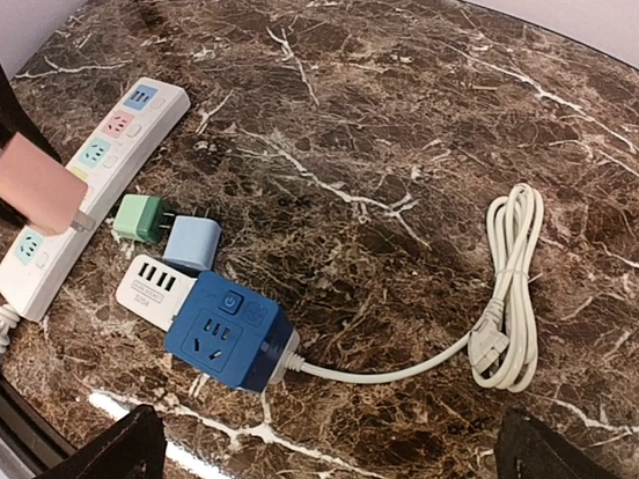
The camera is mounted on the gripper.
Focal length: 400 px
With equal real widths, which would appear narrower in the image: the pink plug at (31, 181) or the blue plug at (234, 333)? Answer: the blue plug
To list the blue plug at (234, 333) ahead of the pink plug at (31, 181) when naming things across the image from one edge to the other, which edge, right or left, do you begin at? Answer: right
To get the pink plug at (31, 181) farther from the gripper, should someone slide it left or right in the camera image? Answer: left
